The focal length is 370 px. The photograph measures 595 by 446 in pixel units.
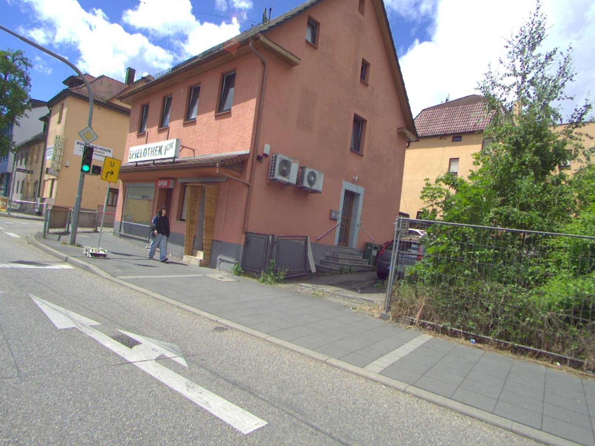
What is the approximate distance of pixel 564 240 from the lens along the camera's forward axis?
249 inches

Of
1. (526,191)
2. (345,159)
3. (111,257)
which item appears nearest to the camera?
(526,191)

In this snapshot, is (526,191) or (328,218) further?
(328,218)

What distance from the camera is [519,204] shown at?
7843 millimetres

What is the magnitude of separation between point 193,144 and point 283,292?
23.2ft

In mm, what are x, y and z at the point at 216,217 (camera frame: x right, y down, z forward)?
(-2511, -164, 11447)

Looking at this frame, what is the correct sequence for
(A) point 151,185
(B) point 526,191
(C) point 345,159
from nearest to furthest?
(B) point 526,191, (C) point 345,159, (A) point 151,185

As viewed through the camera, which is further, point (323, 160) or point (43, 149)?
point (43, 149)

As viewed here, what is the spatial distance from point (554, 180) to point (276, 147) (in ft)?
23.8

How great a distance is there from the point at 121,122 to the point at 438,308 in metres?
28.3

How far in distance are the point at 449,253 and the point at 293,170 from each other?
5.67 m

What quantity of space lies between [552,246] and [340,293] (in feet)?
15.4

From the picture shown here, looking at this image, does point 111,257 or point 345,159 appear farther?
point 345,159

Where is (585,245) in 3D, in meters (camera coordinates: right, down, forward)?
(5.04, 0.39, 6.34)

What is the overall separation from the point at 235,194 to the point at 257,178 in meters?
0.81

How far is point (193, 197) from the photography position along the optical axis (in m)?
12.2

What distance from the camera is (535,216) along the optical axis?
23.6ft

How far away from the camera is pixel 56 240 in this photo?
42.2ft

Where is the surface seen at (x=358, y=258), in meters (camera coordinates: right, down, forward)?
(2.36, 1.32, 14.17)

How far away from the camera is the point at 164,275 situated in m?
9.01

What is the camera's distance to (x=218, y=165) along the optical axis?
10014 millimetres

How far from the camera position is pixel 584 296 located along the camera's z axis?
5610 millimetres

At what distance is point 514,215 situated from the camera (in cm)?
761
